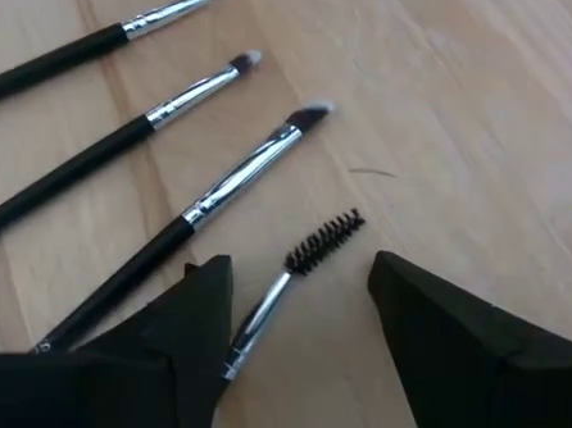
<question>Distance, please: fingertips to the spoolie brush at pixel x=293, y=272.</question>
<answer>1.4 centimetres, roughly.</answer>
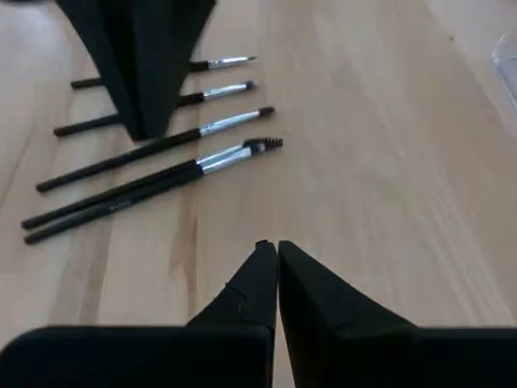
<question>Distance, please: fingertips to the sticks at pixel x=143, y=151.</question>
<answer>13.6 centimetres, roughly.</answer>
